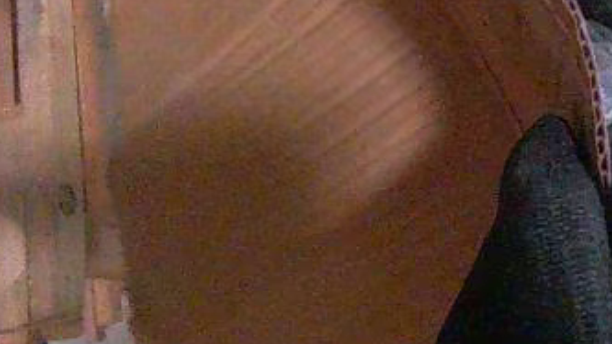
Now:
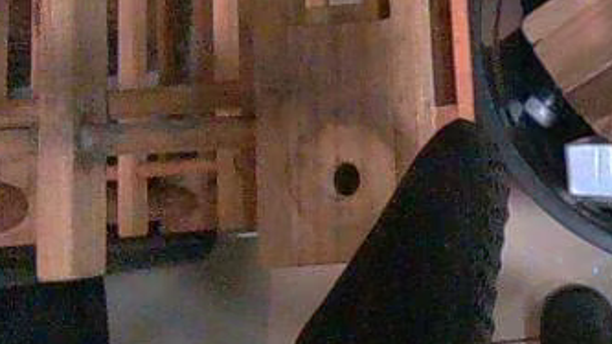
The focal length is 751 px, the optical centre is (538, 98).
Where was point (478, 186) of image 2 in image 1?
on the gripper
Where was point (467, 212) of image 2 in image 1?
on the gripper
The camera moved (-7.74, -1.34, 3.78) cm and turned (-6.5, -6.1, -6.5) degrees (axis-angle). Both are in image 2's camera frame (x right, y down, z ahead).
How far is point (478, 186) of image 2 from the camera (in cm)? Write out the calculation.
In image 1: it moves with the camera, so can't triangulate
Depth by eye ≈ 8.8 cm
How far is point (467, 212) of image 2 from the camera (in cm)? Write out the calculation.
In image 1: it moves with the camera, so can't triangulate
Depth by eye ≈ 8.2 cm
